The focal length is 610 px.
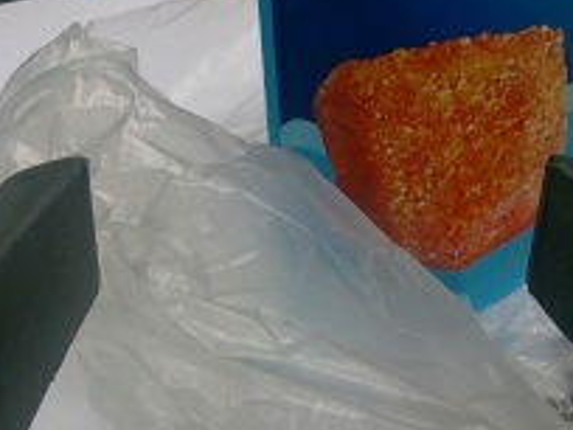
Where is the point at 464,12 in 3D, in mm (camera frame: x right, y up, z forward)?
(47, 53, 159)

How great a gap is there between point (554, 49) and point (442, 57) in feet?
0.115

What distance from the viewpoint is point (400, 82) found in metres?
0.168

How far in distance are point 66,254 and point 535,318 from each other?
7.20 inches

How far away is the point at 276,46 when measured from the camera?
0.547 feet

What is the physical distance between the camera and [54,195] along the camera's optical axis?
0.091 m

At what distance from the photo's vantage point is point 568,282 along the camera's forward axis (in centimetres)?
9.7

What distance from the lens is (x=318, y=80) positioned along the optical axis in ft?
0.556

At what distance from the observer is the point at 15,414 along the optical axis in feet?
0.256

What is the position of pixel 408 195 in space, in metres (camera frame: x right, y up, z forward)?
(0.038, 0.006, 0.189)

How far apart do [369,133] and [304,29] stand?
0.035m

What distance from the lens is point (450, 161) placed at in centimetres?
18.4

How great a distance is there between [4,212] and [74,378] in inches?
6.32

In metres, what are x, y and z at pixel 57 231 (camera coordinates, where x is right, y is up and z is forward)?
(-0.034, -0.002, 0.090)

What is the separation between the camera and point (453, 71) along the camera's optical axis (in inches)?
6.61

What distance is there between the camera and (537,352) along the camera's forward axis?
214 mm

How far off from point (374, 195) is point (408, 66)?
42 mm

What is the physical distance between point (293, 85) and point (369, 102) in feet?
0.072
